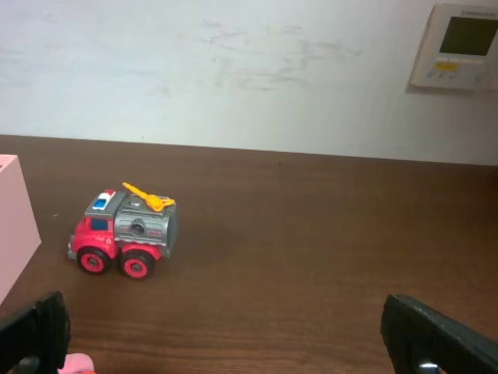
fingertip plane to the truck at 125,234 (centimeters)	19.0
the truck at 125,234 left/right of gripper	left
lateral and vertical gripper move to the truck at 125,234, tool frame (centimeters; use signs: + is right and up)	[-9.7, -9.8]
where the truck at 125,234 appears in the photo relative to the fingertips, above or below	above
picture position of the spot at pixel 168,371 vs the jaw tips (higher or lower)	lower
